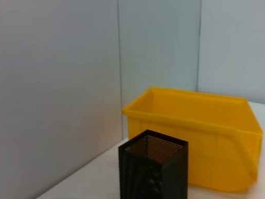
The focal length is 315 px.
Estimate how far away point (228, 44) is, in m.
0.921
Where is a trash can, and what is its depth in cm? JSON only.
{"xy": [203, 135], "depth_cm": 48.5}
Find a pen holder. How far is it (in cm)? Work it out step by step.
Position in the image: (153, 176)
Edges: (118, 168), (188, 168)
Apparent size = 188 - 118 = 70 px
Actual size ≈ 9.7 cm
Distance = focal length * actual size / apparent size = 315 * 9.7 / 70 = 43.6 cm
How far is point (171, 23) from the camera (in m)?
0.794
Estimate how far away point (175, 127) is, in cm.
50.1
